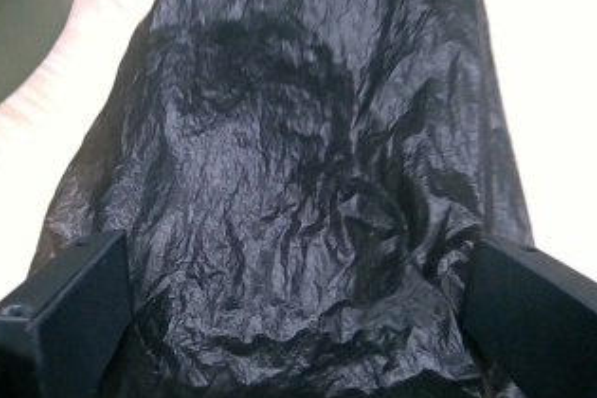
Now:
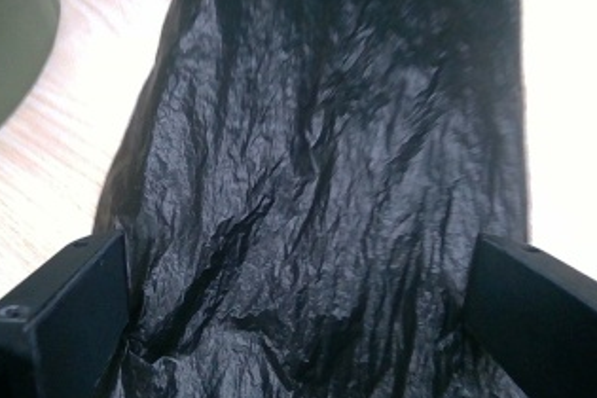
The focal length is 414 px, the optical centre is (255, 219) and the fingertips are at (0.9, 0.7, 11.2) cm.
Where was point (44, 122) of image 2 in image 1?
[50, 90]
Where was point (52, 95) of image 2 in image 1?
[60, 67]
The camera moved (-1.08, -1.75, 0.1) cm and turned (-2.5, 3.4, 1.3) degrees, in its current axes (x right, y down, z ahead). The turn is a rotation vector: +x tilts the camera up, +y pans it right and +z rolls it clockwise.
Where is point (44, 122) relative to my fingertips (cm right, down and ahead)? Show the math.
Same point in image 1: (50, 90)
Lens distortion: small
With the camera's turn undone = (50, 90) rotated by (2.5, -3.4, -1.3) degrees = (12, 71)
Parallax in y = 71 - 122 = -51 px
Pixels from centre = 71 - 219 = -148 px
Depth = (focal length * move down - pixels from centre * move ahead) / parallax = (414 * (-1.75) - (-148) * 0.1) / (-51) = (-724.5 - (-14.8)) / (-51) = -709.7 / (-51) = 13.9 cm
Right of the camera = (x - centre x) * depth / focal length = (44 - 255) * 13.9 / 414 = -7.1 cm
Down from the camera = (y - centre y) * depth / focal length = (122 - 219) * 13.9 / 414 = -3.3 cm
Offset = (right, down, depth) - fingertips = (-7.1, -3.3, 13.9) - (0.9, 0.7, 11.2) = (-8.0, -4.0, 2.7) cm
Between the fingers? no
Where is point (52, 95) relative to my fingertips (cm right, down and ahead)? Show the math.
Same point in image 1: (60, 67)
Lens distortion: small
With the camera's turn undone = (60, 67) rotated by (2.5, -3.4, -1.3) degrees = (22, 46)
Parallax in y = 46 - 95 = -49 px
Pixels from centre = 46 - 219 = -173 px
Depth = (focal length * move down - pixels from centre * move ahead) / parallax = (414 * (-1.75) - (-173) * 0.1) / (-49) = (-724.5 - (-17.3)) / (-49) = -707.2 / (-49) = 14.4 cm
Right of the camera = (x - centre x) * depth / focal length = (52 - 255) * 14.4 / 414 = -7.1 cm
Down from the camera = (y - centre y) * depth / focal length = (95 - 219) * 14.4 / 414 = -4.3 cm
Offset = (right, down, depth) - fingertips = (-7.1, -4.3, 14.4) - (0.9, 0.7, 11.2) = (-8.0, -5.0, 3.2) cm
Between the fingers? no
